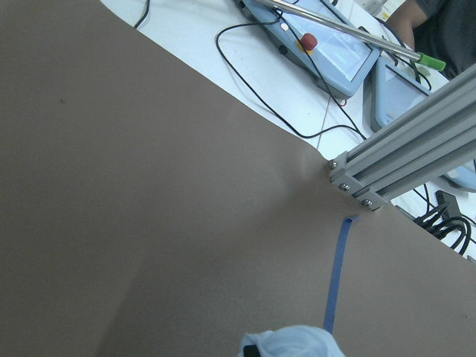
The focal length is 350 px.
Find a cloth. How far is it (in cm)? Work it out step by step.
Location: (293, 341)
Edge pixels: (242, 341), (335, 341)
Apparent size = 335 - 242 = 93 px
Physical size ≈ 4.9 cm
Depth = focal length × physical size / apparent size = 350 × 4.9 / 93 = 18.4 cm
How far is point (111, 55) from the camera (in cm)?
30.9
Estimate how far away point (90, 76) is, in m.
0.29
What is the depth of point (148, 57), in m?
0.33
